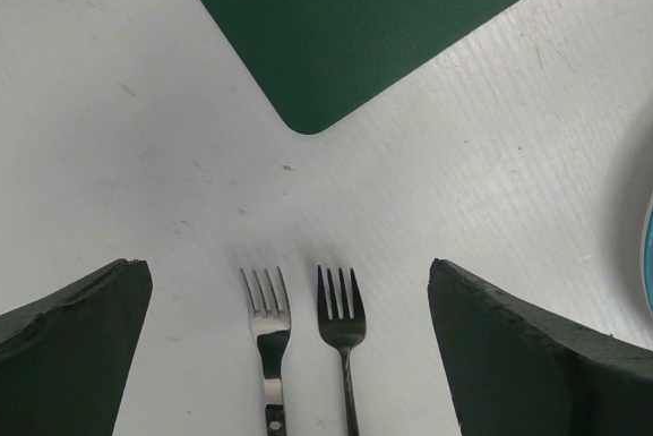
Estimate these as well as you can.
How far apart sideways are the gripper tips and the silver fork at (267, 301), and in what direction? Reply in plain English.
Probably 12 millimetres to the left.
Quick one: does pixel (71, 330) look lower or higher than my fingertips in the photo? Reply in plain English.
Pixel (71, 330) is lower in the photo.
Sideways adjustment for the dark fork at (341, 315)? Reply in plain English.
Estimate: 29 millimetres to the right.
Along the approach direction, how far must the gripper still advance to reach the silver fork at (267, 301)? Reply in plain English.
64 millimetres or so.
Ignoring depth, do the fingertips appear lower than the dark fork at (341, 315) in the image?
No.
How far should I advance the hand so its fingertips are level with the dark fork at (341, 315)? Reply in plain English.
Roughly 56 millimetres.
